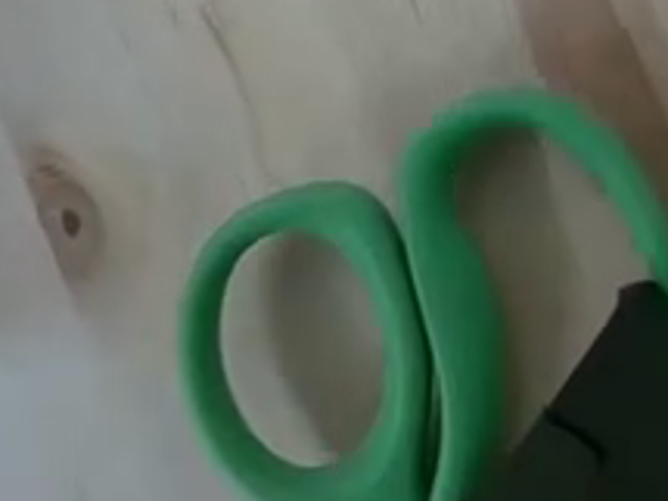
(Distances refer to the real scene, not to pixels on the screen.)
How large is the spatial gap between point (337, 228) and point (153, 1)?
0.036 m

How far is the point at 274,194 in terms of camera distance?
4.62 inches

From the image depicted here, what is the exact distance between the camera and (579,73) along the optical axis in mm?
105

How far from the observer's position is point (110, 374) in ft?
0.432

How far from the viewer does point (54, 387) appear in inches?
5.30

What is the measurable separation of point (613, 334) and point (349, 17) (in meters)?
0.047

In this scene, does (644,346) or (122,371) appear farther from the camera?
(122,371)

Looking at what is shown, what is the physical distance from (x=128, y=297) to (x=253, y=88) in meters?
0.029

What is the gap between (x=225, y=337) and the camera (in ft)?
0.403

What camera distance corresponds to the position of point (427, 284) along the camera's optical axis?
0.106 meters

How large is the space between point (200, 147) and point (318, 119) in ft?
0.048

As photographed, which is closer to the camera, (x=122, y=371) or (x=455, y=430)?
(x=455, y=430)

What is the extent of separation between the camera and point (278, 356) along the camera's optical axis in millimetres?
120

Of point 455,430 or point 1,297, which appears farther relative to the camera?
point 1,297

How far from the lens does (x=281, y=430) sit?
4.77 inches

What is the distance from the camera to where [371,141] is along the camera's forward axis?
0.115 meters

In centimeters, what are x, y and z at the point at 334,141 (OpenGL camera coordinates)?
(0.0, 1.2, -11.6)

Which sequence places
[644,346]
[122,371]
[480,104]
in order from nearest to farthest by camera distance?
[644,346] < [480,104] < [122,371]

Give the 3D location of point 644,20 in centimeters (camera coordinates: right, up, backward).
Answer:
(3.2, 2.4, -10.1)

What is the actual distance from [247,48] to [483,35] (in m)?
0.027

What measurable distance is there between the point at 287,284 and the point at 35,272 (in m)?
0.033

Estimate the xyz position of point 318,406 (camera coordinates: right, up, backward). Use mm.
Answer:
(-1, -17, -119)

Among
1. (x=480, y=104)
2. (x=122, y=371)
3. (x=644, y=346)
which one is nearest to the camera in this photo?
(x=644, y=346)
